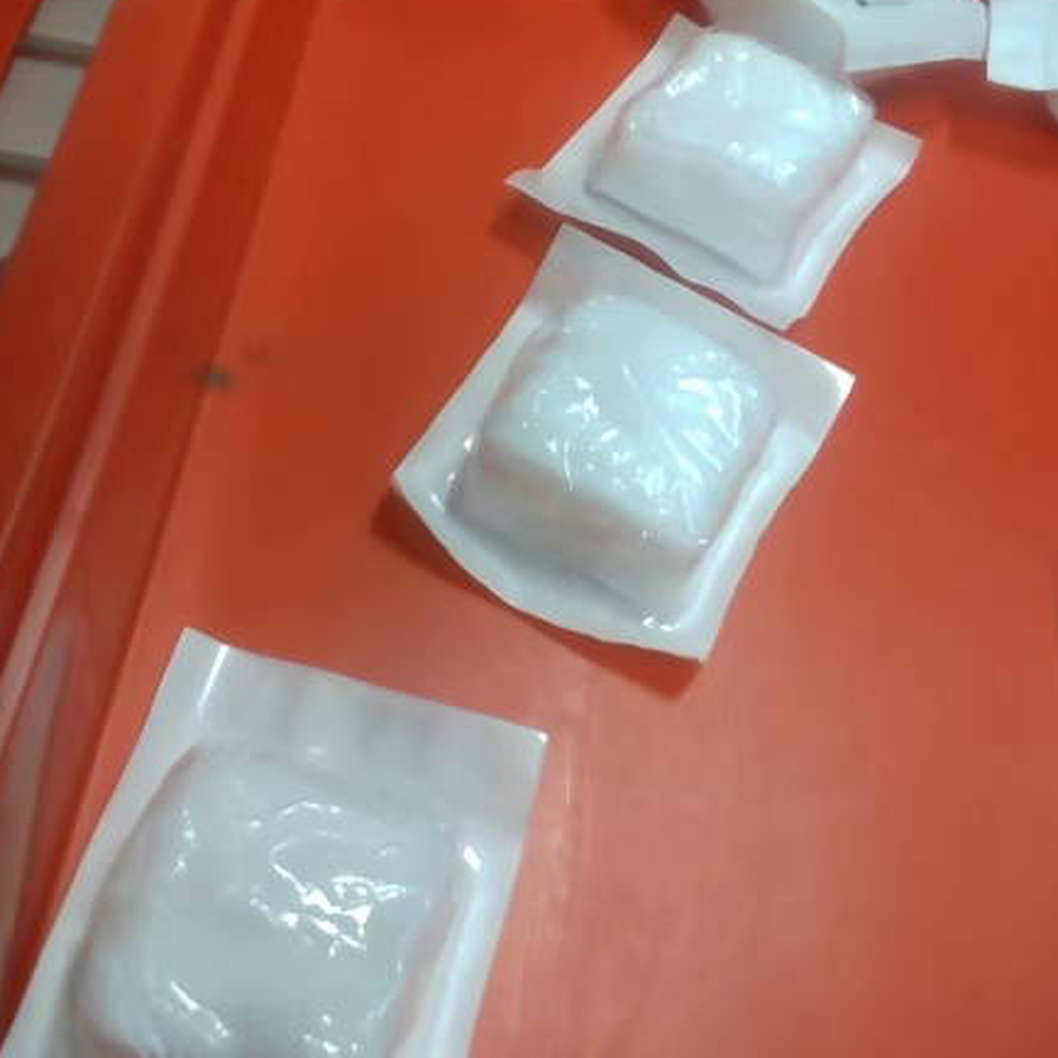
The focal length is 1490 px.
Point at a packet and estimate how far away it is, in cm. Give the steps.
Location: (616, 453)
Edges: (470, 376), (758, 531)
Size in pixels = sqrt((758 - 470)^2 + (531 - 376)^2) = 327 px
Actual size: about 6.7 cm
Distance from the camera = focal length * actual size / size in pixels = 1490 * 6.7 / 327 = 30.5 cm
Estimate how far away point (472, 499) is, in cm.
29.1
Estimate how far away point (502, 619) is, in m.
0.287
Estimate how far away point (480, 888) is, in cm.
25.1
